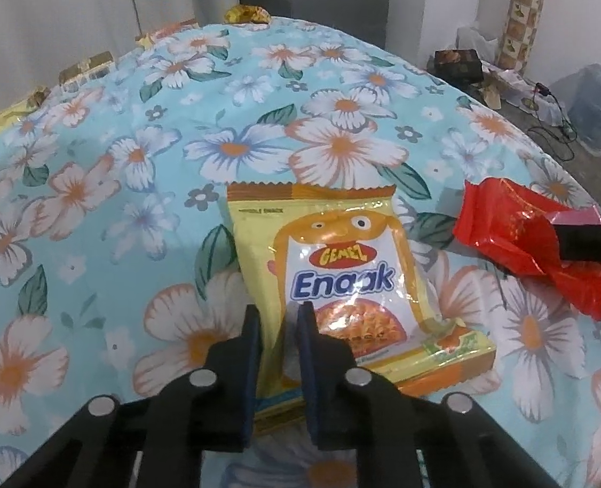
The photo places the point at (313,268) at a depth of 12.4 cm.
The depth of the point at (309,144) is 20.1 cm.
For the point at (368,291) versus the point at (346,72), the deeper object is the point at (346,72).
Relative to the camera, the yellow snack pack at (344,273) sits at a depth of 12.5 cm.
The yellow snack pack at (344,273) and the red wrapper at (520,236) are 9.9 cm apart.
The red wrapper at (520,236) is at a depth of 14.2 cm.
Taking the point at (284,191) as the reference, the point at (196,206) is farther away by 3.3 cm.
